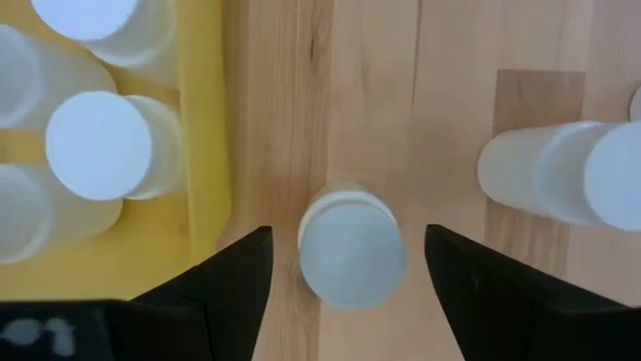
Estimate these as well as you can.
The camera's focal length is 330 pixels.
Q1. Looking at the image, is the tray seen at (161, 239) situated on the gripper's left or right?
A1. left

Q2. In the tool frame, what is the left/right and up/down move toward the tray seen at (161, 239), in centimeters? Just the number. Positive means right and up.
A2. -10.0, -3.5

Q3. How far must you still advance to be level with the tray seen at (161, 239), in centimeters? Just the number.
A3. 6.1

